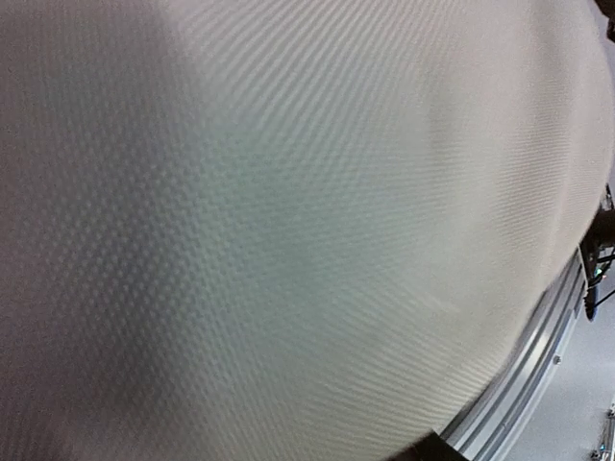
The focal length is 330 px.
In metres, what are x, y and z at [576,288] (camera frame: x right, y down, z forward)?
(0.381, 0.088, 0.333)

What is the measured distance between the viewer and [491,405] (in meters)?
0.223

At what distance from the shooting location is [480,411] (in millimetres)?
217

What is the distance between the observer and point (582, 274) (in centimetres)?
35.4

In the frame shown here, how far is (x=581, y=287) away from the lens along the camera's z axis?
34.4 cm

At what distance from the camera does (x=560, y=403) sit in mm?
290

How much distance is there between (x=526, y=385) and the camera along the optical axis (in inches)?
9.89

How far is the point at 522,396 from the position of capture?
0.807 feet

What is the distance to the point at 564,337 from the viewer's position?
0.298 meters

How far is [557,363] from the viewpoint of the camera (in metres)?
0.284
